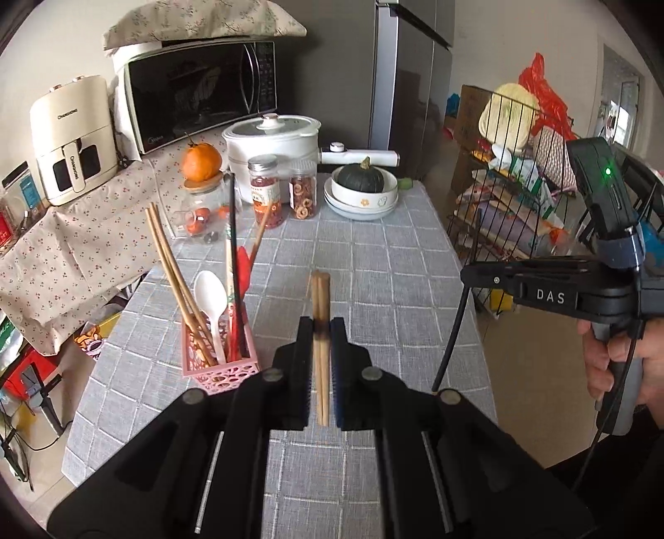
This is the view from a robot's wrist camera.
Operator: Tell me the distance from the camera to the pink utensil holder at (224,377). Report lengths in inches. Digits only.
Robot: 8.8
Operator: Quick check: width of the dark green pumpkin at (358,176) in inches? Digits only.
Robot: 3.6
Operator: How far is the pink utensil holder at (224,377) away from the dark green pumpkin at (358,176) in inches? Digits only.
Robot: 17.0
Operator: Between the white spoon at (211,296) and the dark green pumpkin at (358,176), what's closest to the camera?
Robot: white spoon
